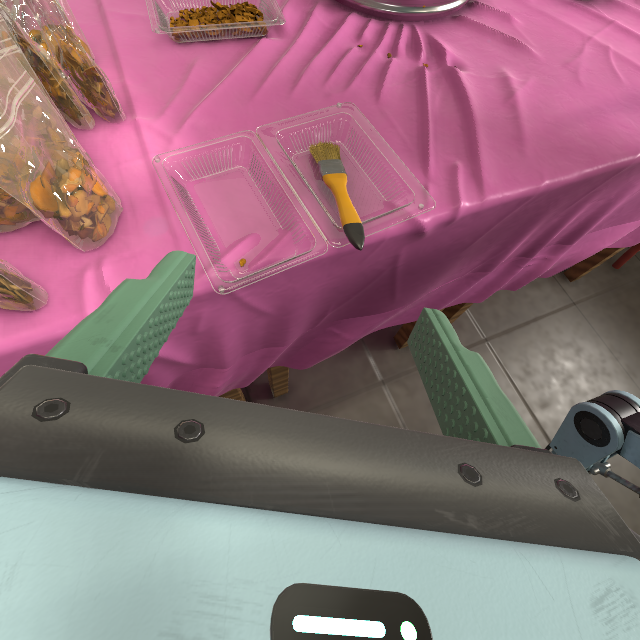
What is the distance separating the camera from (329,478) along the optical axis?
0.06 meters

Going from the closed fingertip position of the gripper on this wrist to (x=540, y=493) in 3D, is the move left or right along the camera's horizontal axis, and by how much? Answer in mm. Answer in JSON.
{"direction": "right", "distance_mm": 45}

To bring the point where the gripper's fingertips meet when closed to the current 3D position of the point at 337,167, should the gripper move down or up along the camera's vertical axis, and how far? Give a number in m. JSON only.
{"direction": "up", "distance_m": 0.161}

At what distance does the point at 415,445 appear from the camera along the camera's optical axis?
0.07 m

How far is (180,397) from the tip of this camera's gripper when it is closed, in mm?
95

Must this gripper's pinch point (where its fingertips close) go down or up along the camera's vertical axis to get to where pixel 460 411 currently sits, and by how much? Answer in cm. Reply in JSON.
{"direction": "down", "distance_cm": 3.7}

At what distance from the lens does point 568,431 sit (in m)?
0.70

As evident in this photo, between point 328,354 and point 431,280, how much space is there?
0.21m

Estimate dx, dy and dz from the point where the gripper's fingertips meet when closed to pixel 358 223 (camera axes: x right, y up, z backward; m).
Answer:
(0.041, 0.085, -0.185)

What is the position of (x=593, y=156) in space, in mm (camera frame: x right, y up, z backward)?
(368, 220, -470)

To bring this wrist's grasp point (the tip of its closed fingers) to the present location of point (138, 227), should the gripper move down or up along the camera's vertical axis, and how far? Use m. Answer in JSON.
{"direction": "up", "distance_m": 0.087}

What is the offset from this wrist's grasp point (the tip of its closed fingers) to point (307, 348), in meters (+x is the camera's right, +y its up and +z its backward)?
(-0.017, -0.057, -0.447)

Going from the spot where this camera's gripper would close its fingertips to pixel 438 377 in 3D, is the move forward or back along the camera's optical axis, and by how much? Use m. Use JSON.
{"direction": "back", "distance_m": 0.023}

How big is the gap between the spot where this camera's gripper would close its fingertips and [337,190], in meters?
0.25

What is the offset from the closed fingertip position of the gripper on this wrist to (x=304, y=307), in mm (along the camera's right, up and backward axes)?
(-16, 8, -307)

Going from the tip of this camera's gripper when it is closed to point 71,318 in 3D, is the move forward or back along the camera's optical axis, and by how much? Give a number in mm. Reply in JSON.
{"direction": "forward", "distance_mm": 161}

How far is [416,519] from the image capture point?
54 millimetres

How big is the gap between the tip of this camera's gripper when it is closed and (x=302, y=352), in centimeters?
46.1

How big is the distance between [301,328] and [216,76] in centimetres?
36.0

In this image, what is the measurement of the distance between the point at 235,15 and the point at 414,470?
65.8 cm
